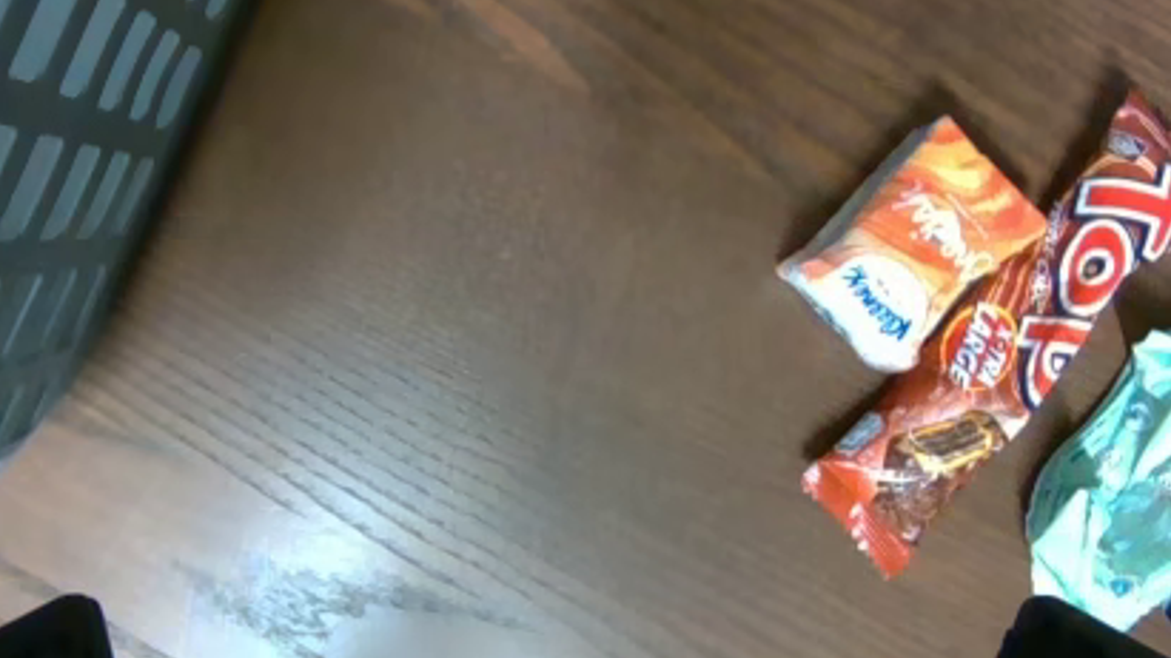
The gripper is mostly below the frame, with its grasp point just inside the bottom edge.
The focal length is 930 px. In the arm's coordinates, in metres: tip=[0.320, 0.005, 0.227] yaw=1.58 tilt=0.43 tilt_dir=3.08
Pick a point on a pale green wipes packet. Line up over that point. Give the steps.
Pale green wipes packet: at (1149, 477)
Spot straight below the gripper: (523, 397)
Offset right in the image ≈ 0.208 m
Offset up in the image ≈ -0.022 m
Image right, in the arm's axes = (cos(yaw), sin(yaw)) = (cos(1.58), sin(1.58)) = (-0.009, 1.000)
Image up, in the arm's axes = (-sin(yaw), cos(yaw)) = (-1.000, -0.009)
Move = offset right × image right + offset up × image up = 0.208 × (-0.009, 1.000) + (-0.022) × (-1.000, -0.009) = (0.020, 0.208) m
Goal = tip + move = (0.320, 0.005) + (0.020, 0.208) = (0.340, 0.213) m
Distance to move = √(0.020² + 0.208²) = 0.209 m
Lined up before moving (within 0.02 m)? 0.209 ≥ 0.02, so no
